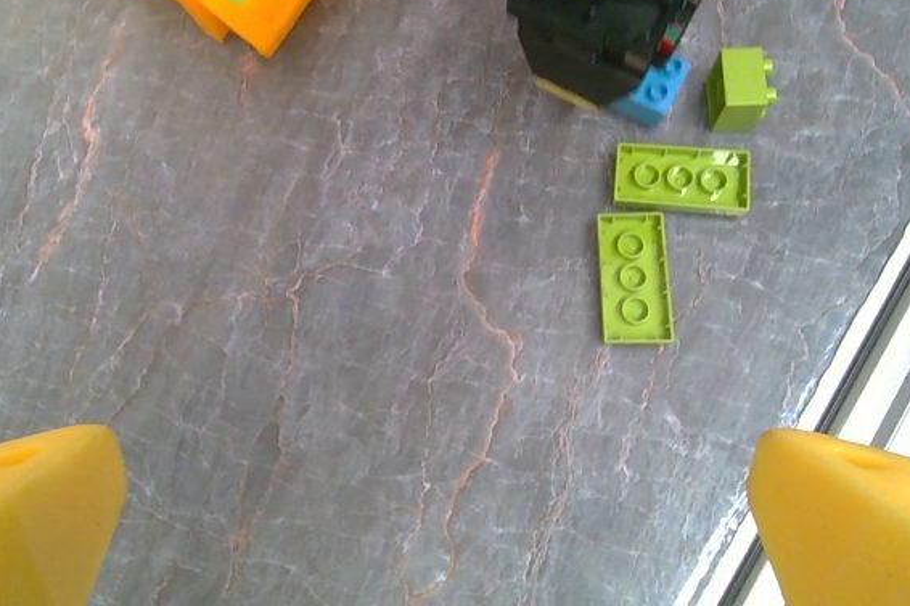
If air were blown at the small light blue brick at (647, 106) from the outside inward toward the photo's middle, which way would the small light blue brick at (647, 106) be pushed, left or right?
left
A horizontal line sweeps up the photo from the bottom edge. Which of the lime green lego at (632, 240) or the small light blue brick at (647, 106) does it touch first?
the lime green lego
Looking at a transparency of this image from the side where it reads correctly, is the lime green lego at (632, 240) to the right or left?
right
